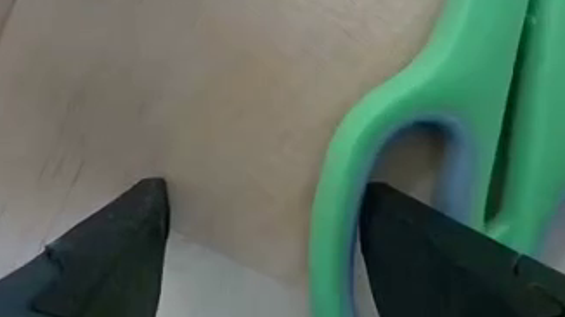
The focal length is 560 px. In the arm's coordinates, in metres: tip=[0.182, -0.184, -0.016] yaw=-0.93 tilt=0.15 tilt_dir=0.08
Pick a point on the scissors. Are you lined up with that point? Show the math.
Scissors: at (527, 23)
Where the gripper would land: (269, 197)
Error right in the image ≈ 0.048 m
Error up in the image ≈ 0.036 m
Image right, in the arm's axes = (cos(yaw), sin(yaw)) = (cos(-0.93), sin(-0.93)) = (0.598, -0.802)
Image up, in the arm's axes = (-sin(yaw), cos(yaw)) = (0.802, 0.598)
Move = error right × image right + error up × image up = 0.048 × (0.598, -0.802) + 0.036 × (0.802, 0.598) = (0.058, -0.017) m
New position = tip + move = (0.182, -0.184) + (0.058, -0.017) = (0.240, -0.201) m
Length of the move = √(0.058² + (-0.017)²) = 0.060 m
Lined up (within 0.02 m)? 0.060 ≥ 0.02, so no
